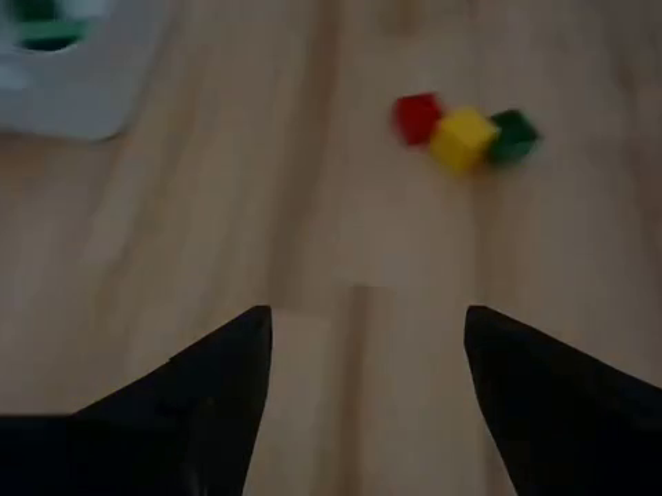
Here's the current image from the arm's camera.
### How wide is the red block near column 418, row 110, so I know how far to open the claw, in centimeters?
3.2cm.

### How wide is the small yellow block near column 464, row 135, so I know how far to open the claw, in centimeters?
3.8cm.

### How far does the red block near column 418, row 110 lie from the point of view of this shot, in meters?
0.333m.

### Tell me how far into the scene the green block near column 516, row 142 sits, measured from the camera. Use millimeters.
321mm.

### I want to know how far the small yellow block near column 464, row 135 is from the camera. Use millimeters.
310mm.

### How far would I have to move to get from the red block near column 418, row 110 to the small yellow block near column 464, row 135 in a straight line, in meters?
0.043m.

